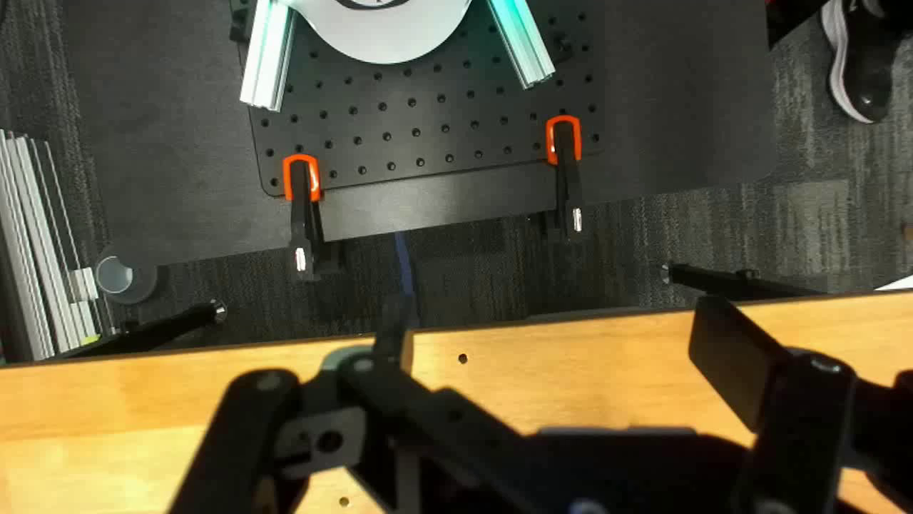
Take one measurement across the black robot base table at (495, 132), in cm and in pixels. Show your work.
Physical size ≈ 59.0 cm
Endpoints: (89, 132), (772, 132)
Size in the image = 772 - 89 = 683 px
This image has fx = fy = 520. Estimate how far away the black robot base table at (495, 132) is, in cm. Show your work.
Depth = focal length × physical size / size in the image = 520 × 59.0 / 683 = 44.9 cm
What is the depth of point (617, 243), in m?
1.221
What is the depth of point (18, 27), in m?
1.201
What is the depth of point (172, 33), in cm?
44.7
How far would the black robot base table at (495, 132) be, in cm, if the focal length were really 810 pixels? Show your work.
Depth = focal length × physical size / size in the image = 810 × 59.0 / 683 = 70.0 cm
